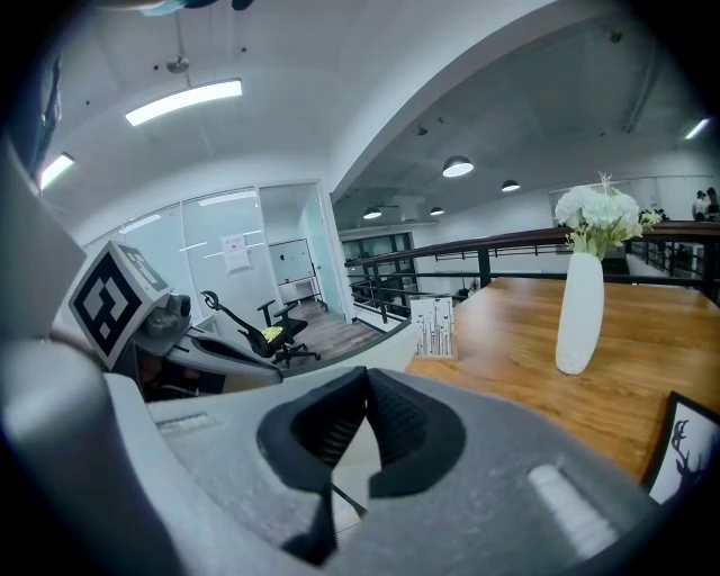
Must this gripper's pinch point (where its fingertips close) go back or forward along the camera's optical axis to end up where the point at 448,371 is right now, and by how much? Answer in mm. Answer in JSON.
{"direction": "forward", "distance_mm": 190}

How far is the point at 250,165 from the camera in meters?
1.940

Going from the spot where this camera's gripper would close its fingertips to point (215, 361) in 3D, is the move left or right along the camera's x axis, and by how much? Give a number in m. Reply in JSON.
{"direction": "left", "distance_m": 0.115}

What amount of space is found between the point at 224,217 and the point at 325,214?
58.58 inches

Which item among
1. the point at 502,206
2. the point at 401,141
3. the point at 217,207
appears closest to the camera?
the point at 217,207

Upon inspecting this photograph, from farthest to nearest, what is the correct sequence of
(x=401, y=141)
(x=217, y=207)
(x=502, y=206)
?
(x=502, y=206) > (x=401, y=141) > (x=217, y=207)

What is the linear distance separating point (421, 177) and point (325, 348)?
487.8cm

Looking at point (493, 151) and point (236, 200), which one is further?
point (493, 151)

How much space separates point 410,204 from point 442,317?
5.748 metres

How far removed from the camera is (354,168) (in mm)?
1931

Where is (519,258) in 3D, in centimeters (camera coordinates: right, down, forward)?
(505.0, -81.4, 437.0)

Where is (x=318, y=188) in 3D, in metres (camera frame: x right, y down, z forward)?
(-0.706, -1.495, 2.435)

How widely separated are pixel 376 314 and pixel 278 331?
145.3cm

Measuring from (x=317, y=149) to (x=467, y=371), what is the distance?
3317 millimetres

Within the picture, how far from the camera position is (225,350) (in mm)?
151

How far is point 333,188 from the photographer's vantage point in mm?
2447

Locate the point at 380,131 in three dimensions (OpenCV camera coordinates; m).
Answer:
(0.162, -1.448, 1.296)

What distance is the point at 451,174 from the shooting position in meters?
2.478

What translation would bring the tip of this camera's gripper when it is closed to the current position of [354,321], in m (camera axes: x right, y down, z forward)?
(-0.142, 0.589, 2.717)

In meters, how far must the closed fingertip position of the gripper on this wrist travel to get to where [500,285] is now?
0.861

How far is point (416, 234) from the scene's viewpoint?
6.222 meters

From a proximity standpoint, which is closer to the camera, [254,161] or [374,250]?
[254,161]

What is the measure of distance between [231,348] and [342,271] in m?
2.566

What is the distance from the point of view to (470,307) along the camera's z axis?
0.548 m

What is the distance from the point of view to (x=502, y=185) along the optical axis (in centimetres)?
375.0

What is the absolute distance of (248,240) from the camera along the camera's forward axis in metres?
2.068

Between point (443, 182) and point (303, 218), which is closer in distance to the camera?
point (303, 218)
